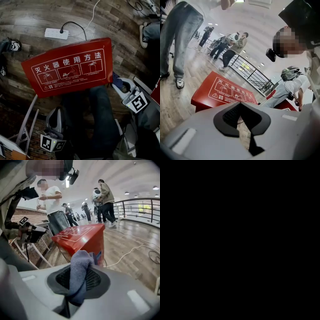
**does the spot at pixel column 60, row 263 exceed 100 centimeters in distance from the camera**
no

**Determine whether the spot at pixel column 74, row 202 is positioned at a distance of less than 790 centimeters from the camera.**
yes

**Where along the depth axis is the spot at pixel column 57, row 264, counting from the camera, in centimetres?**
Roughly 80.7 centimeters.

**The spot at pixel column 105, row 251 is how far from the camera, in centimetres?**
73.3 centimeters.

